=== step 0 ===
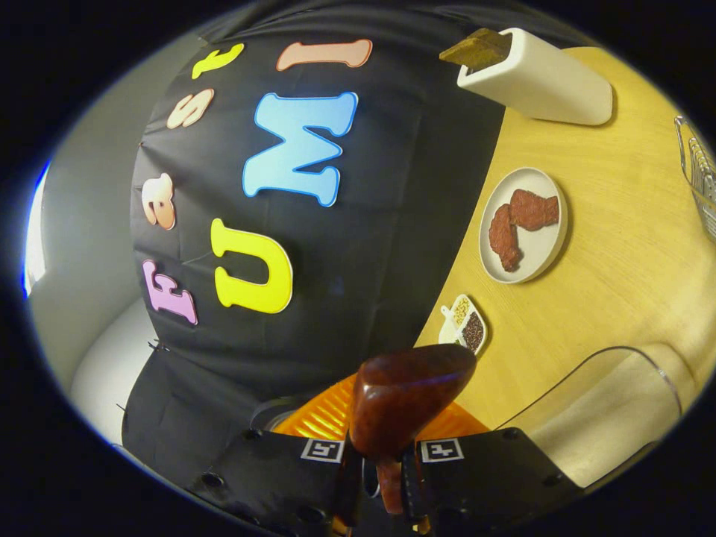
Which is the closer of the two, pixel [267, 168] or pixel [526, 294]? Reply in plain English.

From the camera's viewpoint, the closer of pixel [267, 168] and pixel [526, 294] is pixel [526, 294].

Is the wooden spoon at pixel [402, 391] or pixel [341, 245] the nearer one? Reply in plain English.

Looking at the wooden spoon at pixel [402, 391] and pixel [341, 245], the camera sits closer to the wooden spoon at pixel [402, 391].

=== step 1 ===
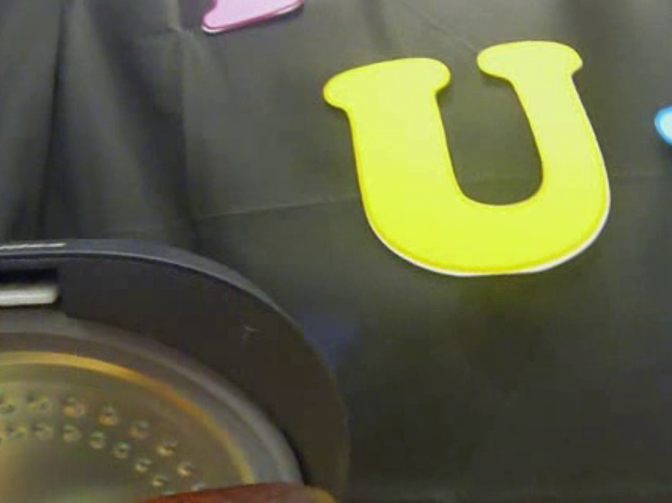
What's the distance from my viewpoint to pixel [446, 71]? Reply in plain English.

From the lens, pixel [446, 71] is about 581 millimeters away.

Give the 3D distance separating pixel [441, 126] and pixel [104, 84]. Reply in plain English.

In the real scene, pixel [441, 126] and pixel [104, 84] are separated by 548 millimeters, point to point.

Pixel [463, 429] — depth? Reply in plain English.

The photo places pixel [463, 429] at a depth of 500 millimeters.

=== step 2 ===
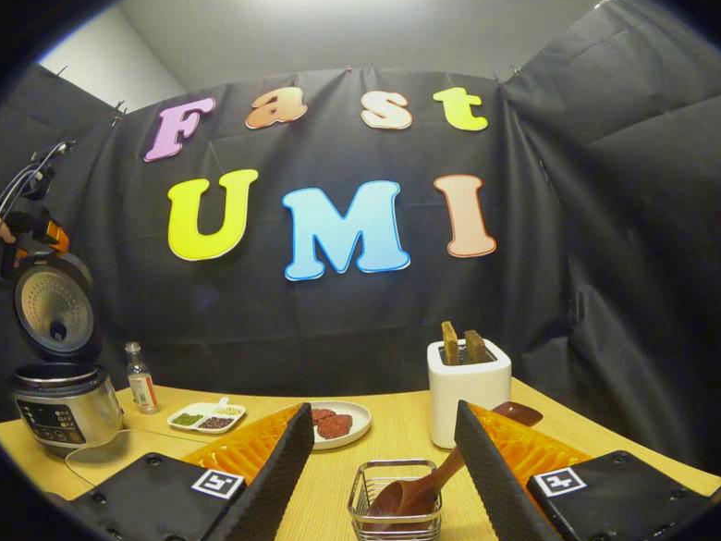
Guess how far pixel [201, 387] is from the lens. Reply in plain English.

The camera sees pixel [201, 387] at a depth of 742 millimeters.

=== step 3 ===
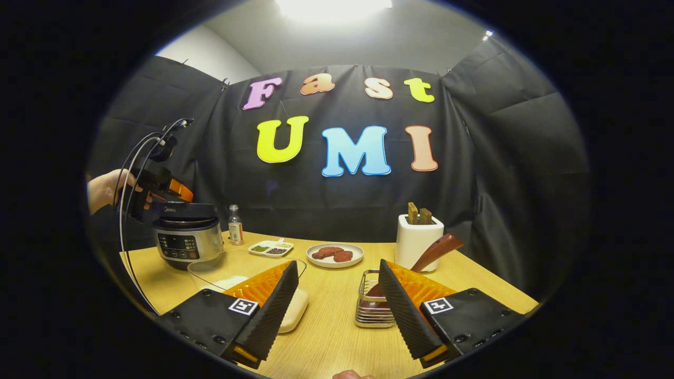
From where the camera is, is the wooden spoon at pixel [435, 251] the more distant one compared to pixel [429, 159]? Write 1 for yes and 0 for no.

0

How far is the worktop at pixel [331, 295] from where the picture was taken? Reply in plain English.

The worktop at pixel [331, 295] appears at a camera distance of 324 millimeters.

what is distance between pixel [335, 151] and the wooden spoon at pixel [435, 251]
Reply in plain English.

Pixel [335, 151] and the wooden spoon at pixel [435, 251] are 751 millimeters apart.

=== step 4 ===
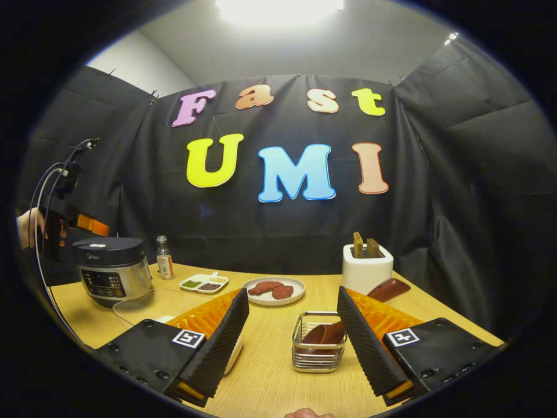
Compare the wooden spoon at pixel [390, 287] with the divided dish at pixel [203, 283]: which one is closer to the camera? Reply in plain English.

Between the wooden spoon at pixel [390, 287] and the divided dish at pixel [203, 283], the one more in the foreground is the wooden spoon.

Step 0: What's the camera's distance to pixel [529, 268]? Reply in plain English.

Pixel [529, 268] sits 298 millimeters from the camera.

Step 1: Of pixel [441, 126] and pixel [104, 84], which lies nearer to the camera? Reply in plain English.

Of the two, pixel [441, 126] and pixel [104, 84], the one nearest the camera is pixel [441, 126].

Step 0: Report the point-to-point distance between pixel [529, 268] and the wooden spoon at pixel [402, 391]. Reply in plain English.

The estimated distance from the wooden spoon at pixel [402, 391] to pixel [529, 268] is 358 millimeters.

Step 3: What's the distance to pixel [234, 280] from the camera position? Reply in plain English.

The range from the camera to pixel [234, 280] is 327 millimeters.

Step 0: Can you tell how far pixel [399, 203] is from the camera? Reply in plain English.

From the lens, pixel [399, 203] is about 582 millimeters away.

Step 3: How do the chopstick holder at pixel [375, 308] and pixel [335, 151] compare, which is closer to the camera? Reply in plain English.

Of the two, the chopstick holder at pixel [375, 308] and pixel [335, 151], the one nearest the camera is the chopstick holder at pixel [375, 308].

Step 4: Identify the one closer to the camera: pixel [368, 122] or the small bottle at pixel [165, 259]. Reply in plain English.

Between pixel [368, 122] and the small bottle at pixel [165, 259], the one more in the foreground is the small bottle at pixel [165, 259].

